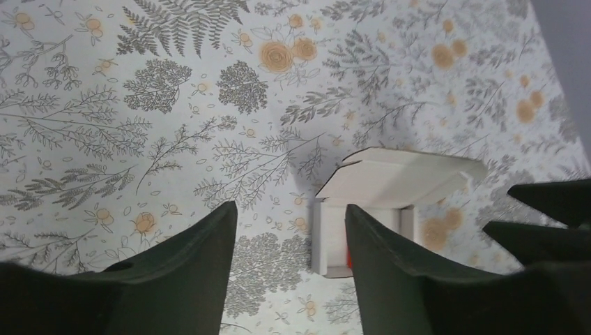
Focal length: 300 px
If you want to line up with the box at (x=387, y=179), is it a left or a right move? right
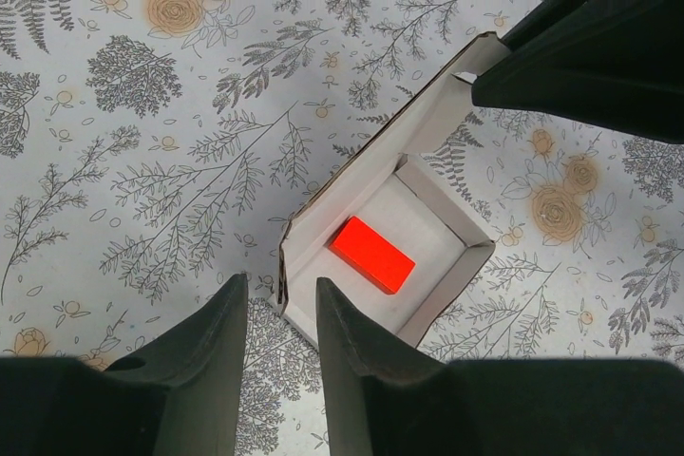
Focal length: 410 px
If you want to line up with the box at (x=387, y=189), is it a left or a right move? right
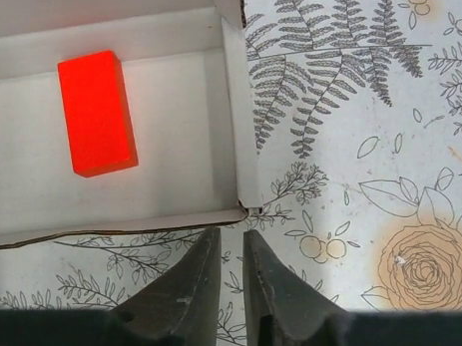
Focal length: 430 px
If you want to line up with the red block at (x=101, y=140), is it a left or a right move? left
